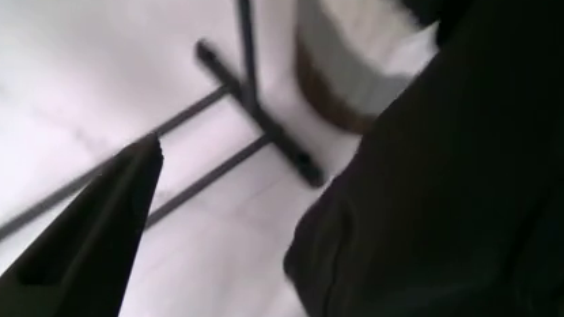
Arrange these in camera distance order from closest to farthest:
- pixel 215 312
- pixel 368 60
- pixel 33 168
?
pixel 368 60 < pixel 215 312 < pixel 33 168

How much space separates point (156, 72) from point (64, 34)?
237 millimetres

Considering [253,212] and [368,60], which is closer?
[368,60]

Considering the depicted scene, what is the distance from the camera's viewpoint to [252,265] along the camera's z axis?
0.77 metres

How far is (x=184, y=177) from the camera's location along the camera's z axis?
84.4 cm

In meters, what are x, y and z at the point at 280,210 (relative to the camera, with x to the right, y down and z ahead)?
(-0.001, 0.095, 0.817)

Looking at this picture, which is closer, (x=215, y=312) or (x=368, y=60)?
(x=368, y=60)

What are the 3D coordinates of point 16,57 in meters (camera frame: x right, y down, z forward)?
(-0.565, -0.215, 0.960)

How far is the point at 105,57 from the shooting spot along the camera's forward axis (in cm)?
96.5

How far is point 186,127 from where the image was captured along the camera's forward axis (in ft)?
2.93

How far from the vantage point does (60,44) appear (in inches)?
38.56

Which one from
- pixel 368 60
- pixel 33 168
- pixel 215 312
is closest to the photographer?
pixel 368 60

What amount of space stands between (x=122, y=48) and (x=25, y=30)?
227mm

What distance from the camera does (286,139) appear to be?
0.86 m

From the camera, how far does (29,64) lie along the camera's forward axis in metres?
0.95

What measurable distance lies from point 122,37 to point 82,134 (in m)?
0.25

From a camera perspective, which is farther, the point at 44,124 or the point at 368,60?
the point at 44,124

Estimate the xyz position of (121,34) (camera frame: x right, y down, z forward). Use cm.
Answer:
(-35.5, -27.5, 99.6)

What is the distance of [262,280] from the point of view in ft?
2.49

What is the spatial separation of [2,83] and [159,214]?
1.506 ft

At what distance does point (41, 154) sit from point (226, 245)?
0.40 meters

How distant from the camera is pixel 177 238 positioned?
0.79 m

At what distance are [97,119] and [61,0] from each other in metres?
0.35
